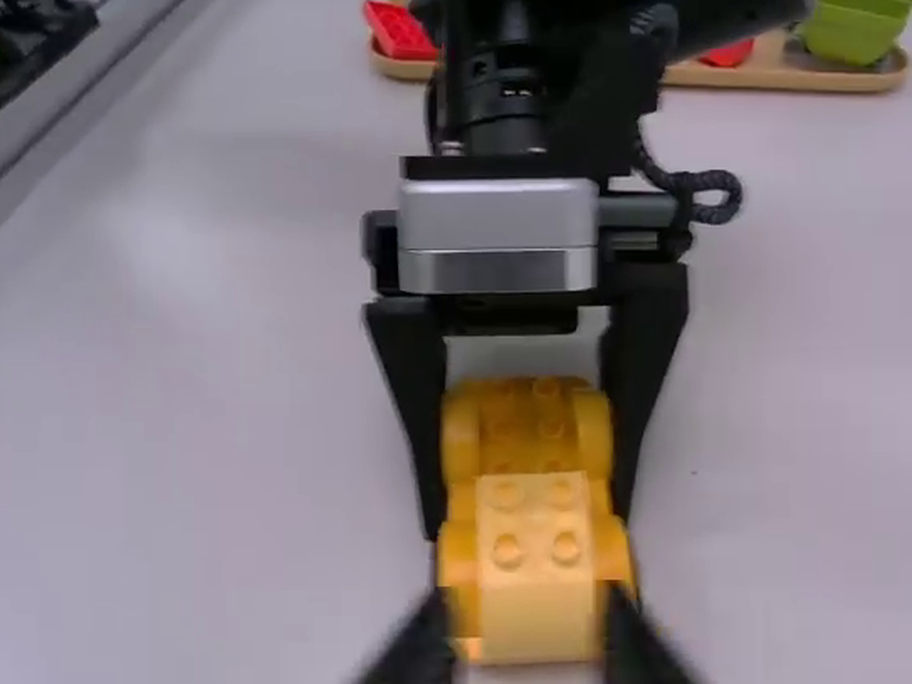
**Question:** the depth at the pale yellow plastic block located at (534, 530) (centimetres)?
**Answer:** Roughly 18.6 centimetres from the viewpoint.

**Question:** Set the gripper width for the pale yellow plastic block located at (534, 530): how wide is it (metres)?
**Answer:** Close to 0.031 metres.

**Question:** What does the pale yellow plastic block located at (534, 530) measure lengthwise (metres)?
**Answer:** Looks like 0.052 metres.

